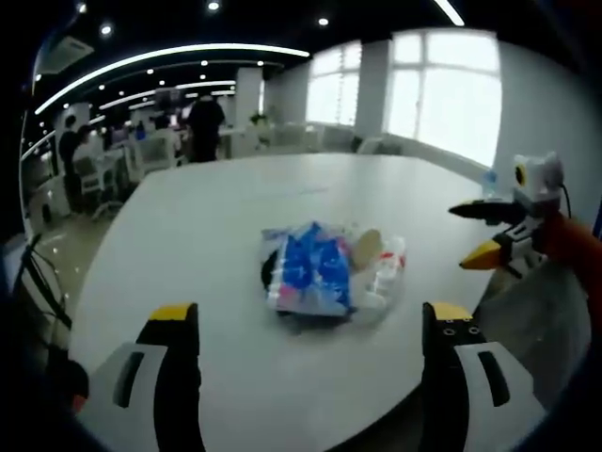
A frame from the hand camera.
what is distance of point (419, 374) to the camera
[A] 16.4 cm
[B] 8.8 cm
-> [A]
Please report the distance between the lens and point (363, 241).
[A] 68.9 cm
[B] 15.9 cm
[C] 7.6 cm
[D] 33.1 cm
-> [D]
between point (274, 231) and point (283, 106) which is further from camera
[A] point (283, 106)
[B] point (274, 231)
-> [A]
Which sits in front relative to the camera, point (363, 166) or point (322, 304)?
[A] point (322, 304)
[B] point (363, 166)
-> [A]
